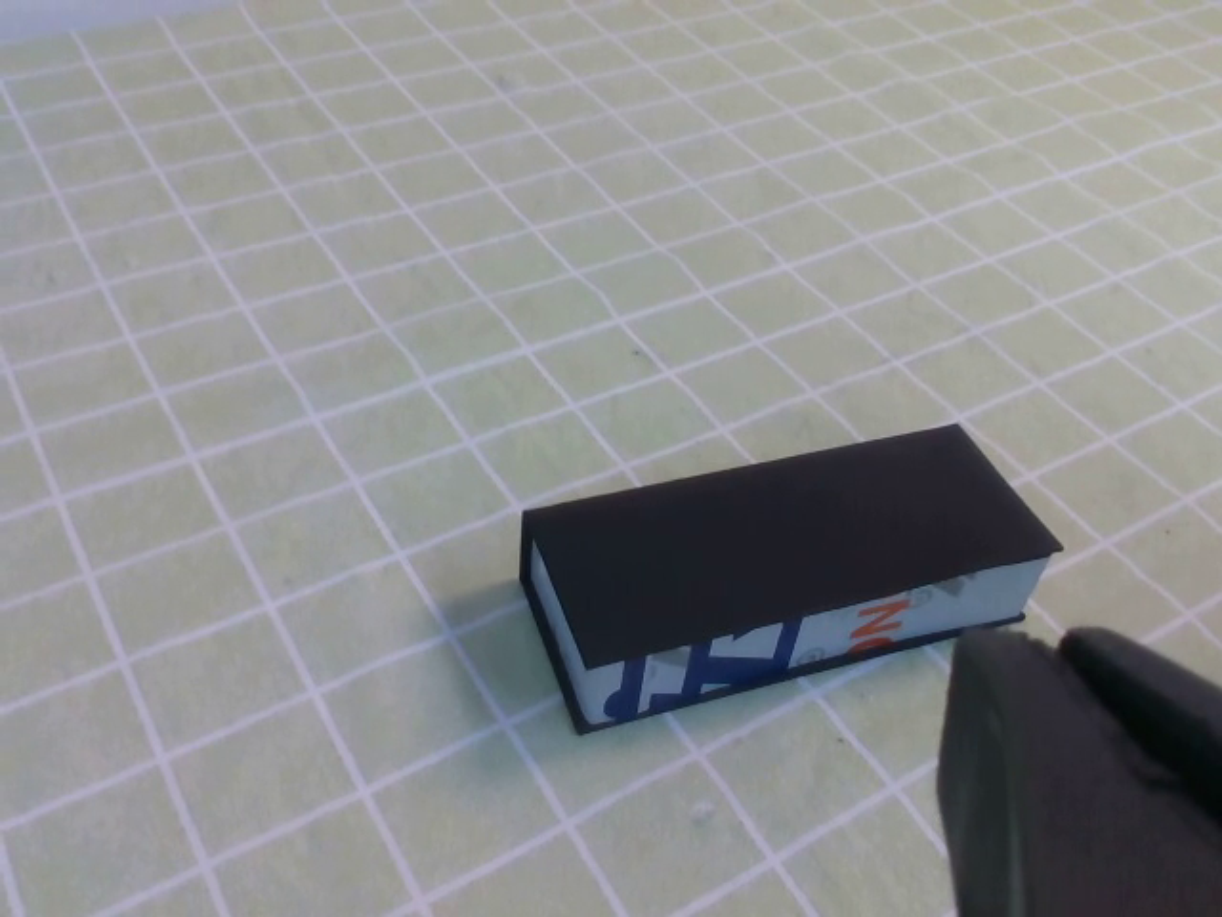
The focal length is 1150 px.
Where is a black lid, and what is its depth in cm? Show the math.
Location: (684, 562)
Edge pixels: (555, 590), (1005, 483)
Apparent span = √((1005 - 555)² + (590 - 483)²) = 463 px
Physical span ≈ 16.2 cm
Depth = focal length · physical span / apparent span = 1150 · 16.2 / 463 = 40.2 cm
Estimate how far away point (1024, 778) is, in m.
0.08
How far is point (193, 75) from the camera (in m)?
0.64
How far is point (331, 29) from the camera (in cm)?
68.7
